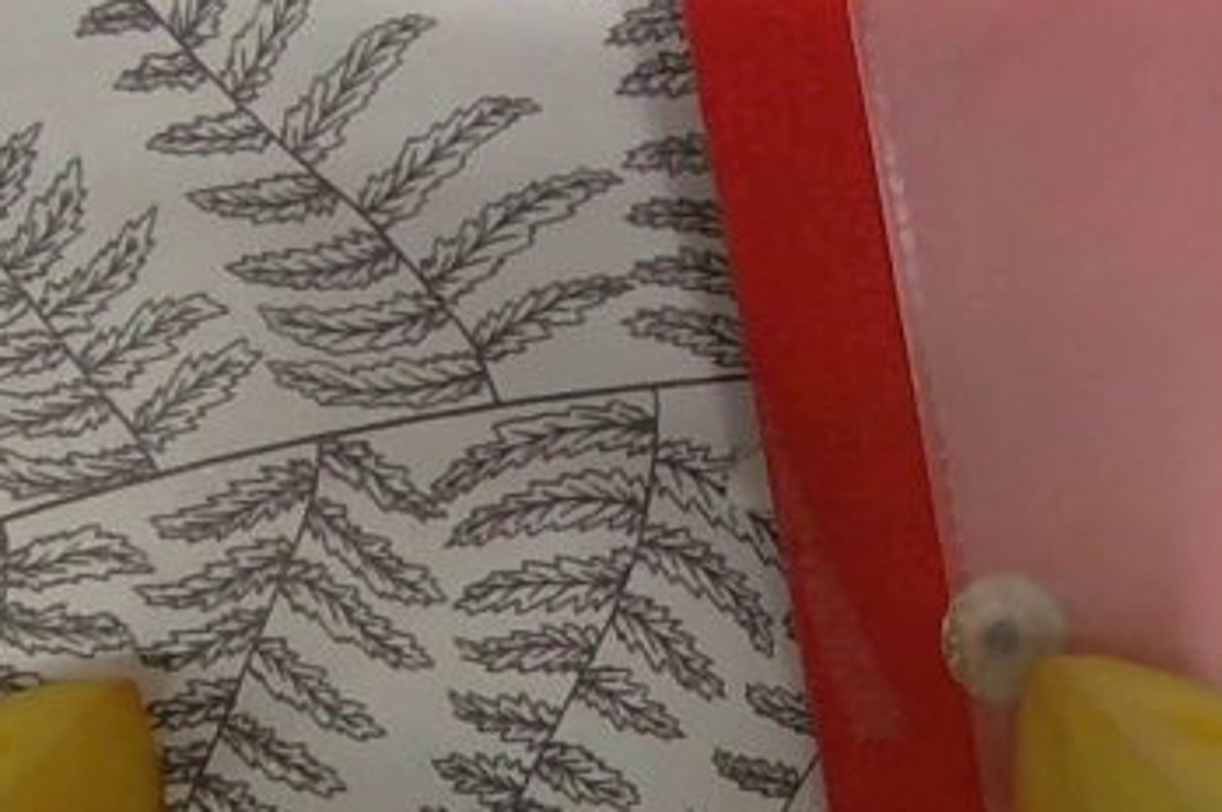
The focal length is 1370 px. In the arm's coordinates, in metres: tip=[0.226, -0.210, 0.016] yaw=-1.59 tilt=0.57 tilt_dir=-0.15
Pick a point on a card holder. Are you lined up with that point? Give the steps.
Card holder: at (772, 271)
Spot straight below the gripper: (576, 724)
Error right in the picture ≈ 0.013 m
Error up in the picture ≈ 0.031 m
Picture right, in the arm's axes = (cos(yaw), sin(yaw)) = (cos(-1.59), sin(-1.59)) = (-0.019, -1.000)
Picture up, in the arm's axes = (-sin(yaw), cos(yaw)) = (1.000, -0.019)
Move = error right × picture right + error up × picture up = 0.013 × (-0.019, -1.000) + 0.031 × (1.000, -0.019) = (0.031, -0.014) m
Target = tip + move = (0.226, -0.210) + (0.031, -0.014) = (0.257, -0.224) m
Distance to move = √(0.031² + (-0.014)²) = 0.034 m
Lined up (within 0.02 m)? 0.034 ≥ 0.02, so no
